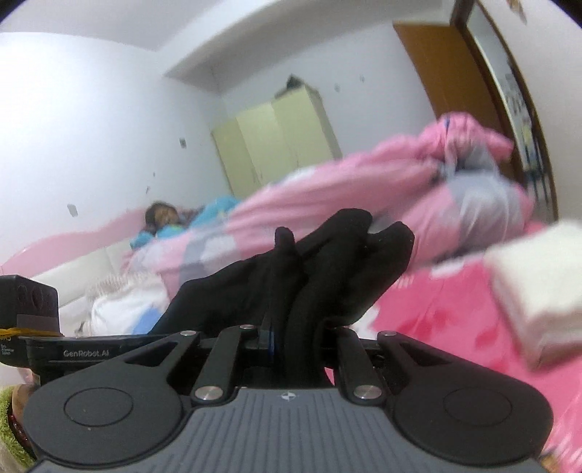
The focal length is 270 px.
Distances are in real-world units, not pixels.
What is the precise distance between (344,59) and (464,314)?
261.7 cm

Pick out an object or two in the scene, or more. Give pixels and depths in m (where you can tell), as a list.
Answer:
- black garment (312,269)
- rumpled pink quilt (327,203): 0.657 m

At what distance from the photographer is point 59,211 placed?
1.099 metres

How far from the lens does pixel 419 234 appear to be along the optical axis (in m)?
0.631

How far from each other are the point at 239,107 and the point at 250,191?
107.0cm

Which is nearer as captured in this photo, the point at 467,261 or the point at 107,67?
the point at 467,261

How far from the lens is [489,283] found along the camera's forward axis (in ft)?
1.525

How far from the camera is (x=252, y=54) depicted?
241.0cm

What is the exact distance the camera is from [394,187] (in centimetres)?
65.1

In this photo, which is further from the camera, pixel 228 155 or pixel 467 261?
pixel 228 155

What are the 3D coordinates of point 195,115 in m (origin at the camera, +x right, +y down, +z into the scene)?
(-0.915, -1.312, 2.321)

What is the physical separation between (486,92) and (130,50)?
3179 millimetres

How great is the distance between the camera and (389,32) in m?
1.846

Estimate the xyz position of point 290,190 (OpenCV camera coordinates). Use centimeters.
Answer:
(0.5, -14.9, 67.4)

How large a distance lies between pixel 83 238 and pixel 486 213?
1791 mm

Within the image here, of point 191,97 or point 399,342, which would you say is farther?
point 191,97

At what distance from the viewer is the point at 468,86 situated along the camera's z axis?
5.259 feet

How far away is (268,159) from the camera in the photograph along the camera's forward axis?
7.590 feet
